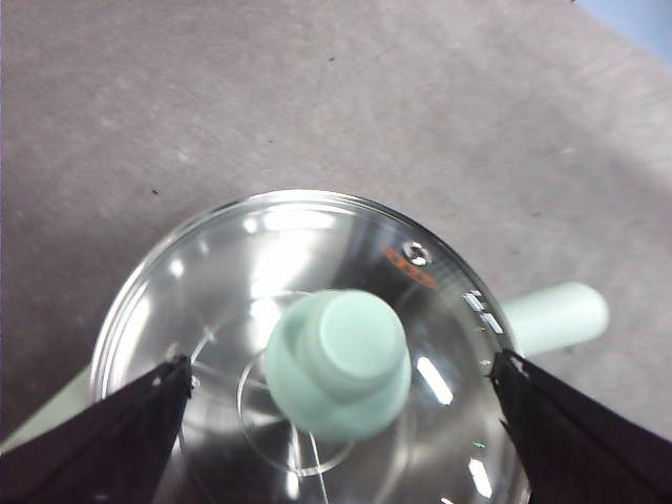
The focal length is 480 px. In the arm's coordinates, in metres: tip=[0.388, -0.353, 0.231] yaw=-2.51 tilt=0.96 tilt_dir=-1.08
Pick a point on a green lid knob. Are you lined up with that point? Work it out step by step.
Green lid knob: pixel (338, 362)
Spot straight below the gripper: (337, 385)
Gap right in the picture ≈ -0.001 m
Gap up in the picture ≈ 0.005 m
Picture right, in the arm's axes = (cos(yaw), sin(yaw)) = (cos(-2.51), sin(-2.51)) = (-0.807, -0.590)
Picture up, in the arm's axes = (-sin(yaw), cos(yaw)) = (0.590, -0.807)
Move = gap right · picture right + gap up · picture up = -0.001 · (-0.807, -0.590) + 0.005 · (0.590, -0.807) = (0.004, -0.003) m
Goal = tip + move = (0.388, -0.353) + (0.004, -0.003) = (0.392, -0.356) m
Distance to move = √(0.004² + (-0.003)²) = 0.005 m
Lined up (within 0.02 m)? 0.005 < 0.02, so yes
